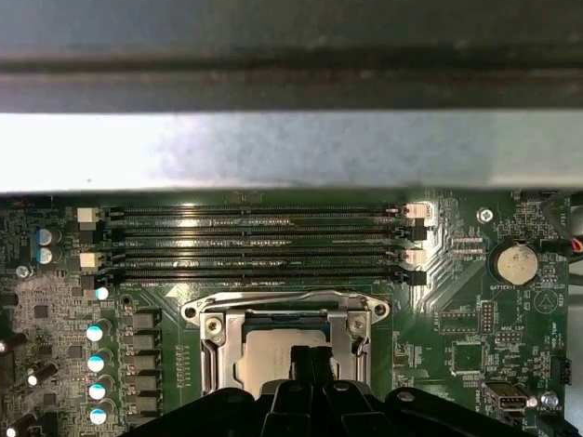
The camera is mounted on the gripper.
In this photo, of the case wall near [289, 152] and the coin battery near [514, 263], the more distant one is the coin battery.
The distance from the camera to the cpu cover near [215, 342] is eighteen centimetres.
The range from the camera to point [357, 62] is three centimetres.
